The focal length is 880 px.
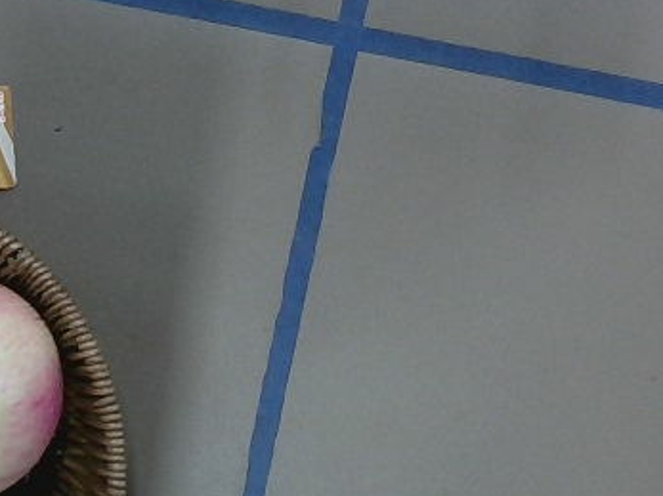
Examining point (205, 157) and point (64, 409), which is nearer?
point (64, 409)

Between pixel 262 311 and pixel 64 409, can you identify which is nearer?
pixel 64 409

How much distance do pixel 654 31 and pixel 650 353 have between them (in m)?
0.13

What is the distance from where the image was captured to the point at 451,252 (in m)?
0.37

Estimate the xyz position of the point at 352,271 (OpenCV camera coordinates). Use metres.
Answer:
(0.009, 0.010, 0.369)

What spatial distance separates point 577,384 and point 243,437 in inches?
5.55

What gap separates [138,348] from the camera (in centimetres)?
36.7

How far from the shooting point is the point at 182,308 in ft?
1.20

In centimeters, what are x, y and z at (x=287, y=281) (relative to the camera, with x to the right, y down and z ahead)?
(-1.8, 1.4, 36.8)

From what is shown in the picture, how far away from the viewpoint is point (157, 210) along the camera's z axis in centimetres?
36.4

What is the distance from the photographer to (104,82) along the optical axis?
361mm

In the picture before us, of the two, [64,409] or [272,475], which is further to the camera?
[272,475]

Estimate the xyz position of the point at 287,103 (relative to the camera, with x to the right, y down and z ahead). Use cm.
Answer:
(-1.8, -5.9, 36.4)

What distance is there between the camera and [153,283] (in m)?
0.36

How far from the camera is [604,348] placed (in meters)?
0.37

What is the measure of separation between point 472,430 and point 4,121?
234 millimetres

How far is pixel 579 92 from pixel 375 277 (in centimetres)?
11.2

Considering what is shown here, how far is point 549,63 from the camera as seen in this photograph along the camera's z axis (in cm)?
36.6

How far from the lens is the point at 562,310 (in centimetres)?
37.2

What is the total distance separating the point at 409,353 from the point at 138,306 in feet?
0.38

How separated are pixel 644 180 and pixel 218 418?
0.20m
